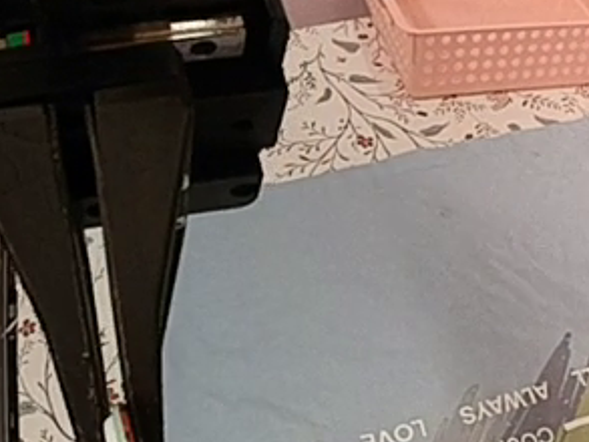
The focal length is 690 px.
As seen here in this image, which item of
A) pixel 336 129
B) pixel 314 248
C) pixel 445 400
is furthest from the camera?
pixel 336 129

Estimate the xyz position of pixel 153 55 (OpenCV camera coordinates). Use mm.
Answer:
(-29, -35, 138)

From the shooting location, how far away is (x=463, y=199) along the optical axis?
559mm

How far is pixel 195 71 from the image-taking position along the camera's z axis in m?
0.159

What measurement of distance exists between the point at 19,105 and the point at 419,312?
1.303 feet

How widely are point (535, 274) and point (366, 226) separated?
0.139m

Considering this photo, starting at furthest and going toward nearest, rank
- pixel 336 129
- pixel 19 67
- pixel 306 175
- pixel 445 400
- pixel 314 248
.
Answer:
pixel 336 129
pixel 306 175
pixel 314 248
pixel 445 400
pixel 19 67

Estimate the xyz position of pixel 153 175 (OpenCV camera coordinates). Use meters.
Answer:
(-0.027, -0.009, 0.132)

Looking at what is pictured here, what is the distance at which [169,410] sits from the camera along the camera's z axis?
439 millimetres

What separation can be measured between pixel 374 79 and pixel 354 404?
13.62 inches

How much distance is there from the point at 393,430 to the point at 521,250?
18.5 cm

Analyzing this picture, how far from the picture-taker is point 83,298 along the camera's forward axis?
0.127 m

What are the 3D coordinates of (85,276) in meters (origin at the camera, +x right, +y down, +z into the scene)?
(-0.041, 0.011, 0.131)

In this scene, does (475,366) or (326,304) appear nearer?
(475,366)

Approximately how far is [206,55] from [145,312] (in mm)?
62

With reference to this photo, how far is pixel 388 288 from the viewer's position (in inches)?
19.79

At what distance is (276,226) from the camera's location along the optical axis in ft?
1.790

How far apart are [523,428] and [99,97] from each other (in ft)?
1.265

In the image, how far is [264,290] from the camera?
0.505 m

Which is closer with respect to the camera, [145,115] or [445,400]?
[145,115]

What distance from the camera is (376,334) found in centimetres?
47.6

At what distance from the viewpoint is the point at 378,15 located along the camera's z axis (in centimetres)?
67.8

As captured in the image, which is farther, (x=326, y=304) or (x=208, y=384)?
(x=326, y=304)
